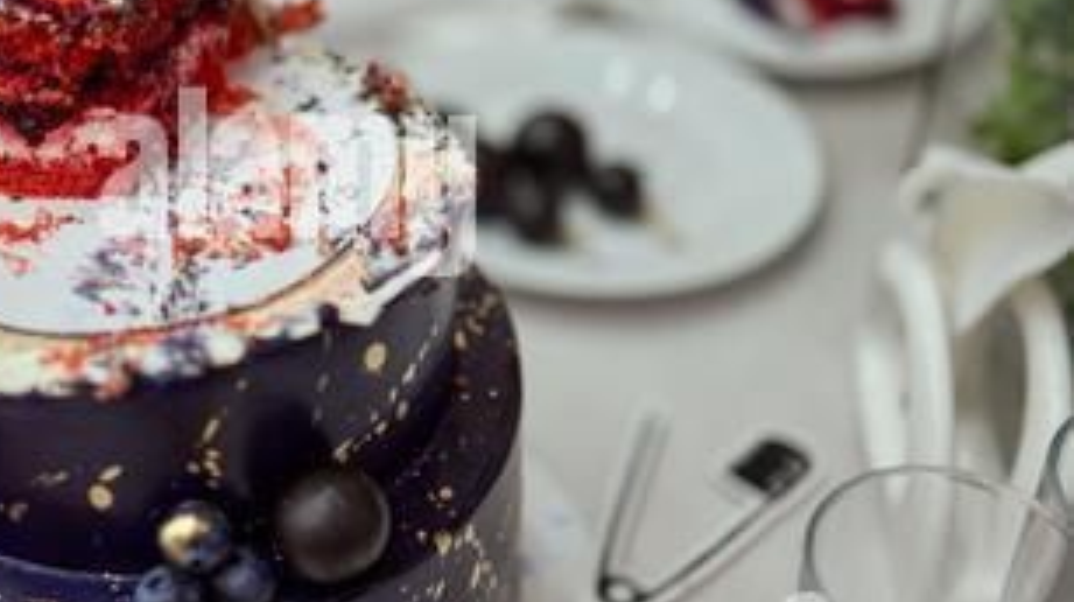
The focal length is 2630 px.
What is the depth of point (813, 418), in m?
1.00
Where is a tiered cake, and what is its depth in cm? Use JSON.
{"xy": [124, 323], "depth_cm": 76.6}
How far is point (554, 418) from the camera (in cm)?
99.6
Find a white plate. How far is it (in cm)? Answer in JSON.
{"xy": [648, 124], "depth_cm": 114.4}
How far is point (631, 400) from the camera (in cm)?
100.5
